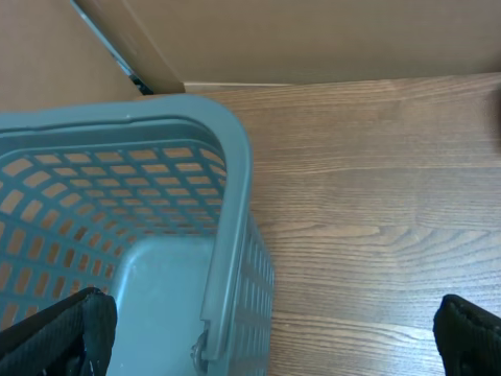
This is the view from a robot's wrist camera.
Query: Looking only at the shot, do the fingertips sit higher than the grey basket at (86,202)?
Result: no
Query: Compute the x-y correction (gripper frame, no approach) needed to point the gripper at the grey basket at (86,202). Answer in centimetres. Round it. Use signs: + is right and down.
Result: -22, 11
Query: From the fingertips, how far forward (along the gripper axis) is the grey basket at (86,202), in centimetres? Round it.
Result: 27
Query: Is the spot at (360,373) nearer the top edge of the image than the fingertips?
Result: no
